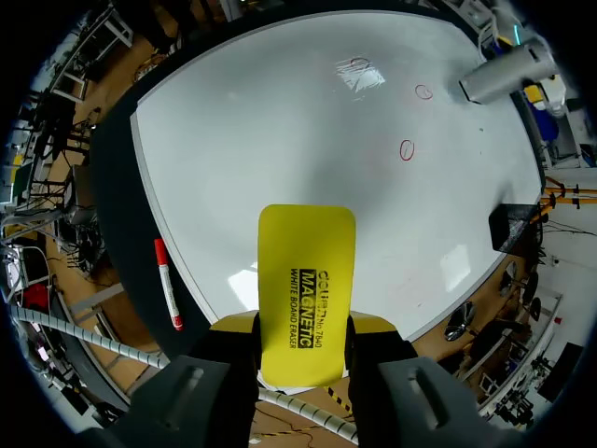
Operator: Can I get the width of the yellow eraser at pixel [305, 245], in centimeters?
Robot: 4.3cm
Operator: Tell which is farther away: the yellow eraser at pixel [305, 245] or the whiteboard.
Robot: the whiteboard
Operator: Depth of the marker from the viewer, in centimeters?
Robot: 22.3cm
